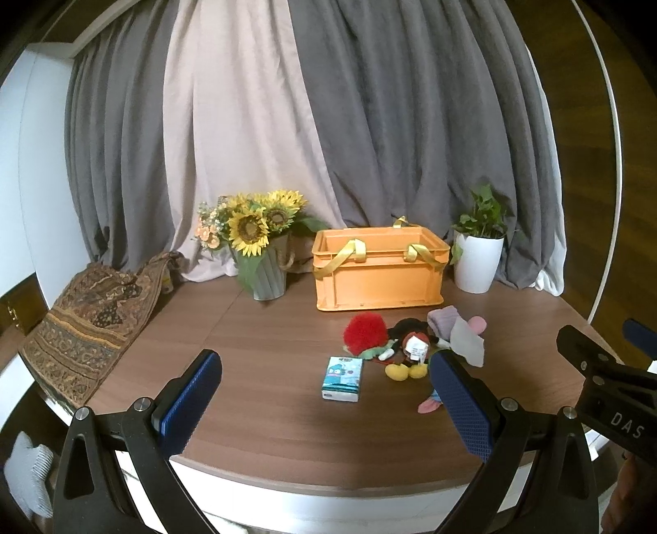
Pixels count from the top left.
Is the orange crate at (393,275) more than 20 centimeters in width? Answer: Yes.
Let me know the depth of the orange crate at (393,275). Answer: 51.6 centimeters or so.
